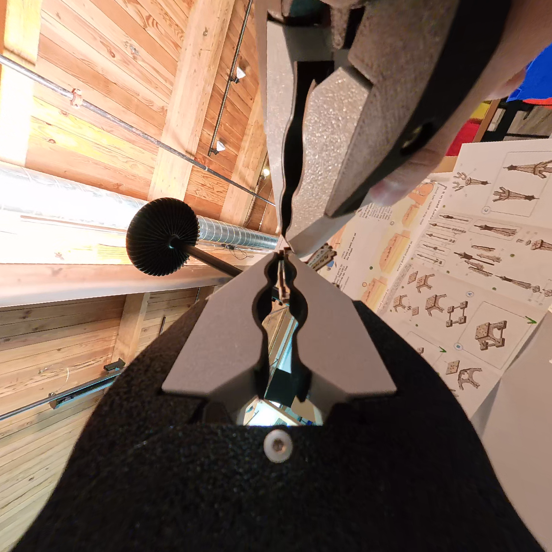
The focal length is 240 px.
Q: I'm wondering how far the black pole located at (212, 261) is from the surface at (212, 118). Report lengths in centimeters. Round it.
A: 274 cm.
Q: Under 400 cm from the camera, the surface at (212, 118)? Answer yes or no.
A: Yes.
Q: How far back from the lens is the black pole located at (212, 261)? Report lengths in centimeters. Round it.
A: 111 cm.
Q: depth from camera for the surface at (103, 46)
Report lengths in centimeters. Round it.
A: 194 cm.
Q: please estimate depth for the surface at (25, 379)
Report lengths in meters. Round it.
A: 2.36 m.
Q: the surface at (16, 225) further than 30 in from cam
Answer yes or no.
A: Yes.
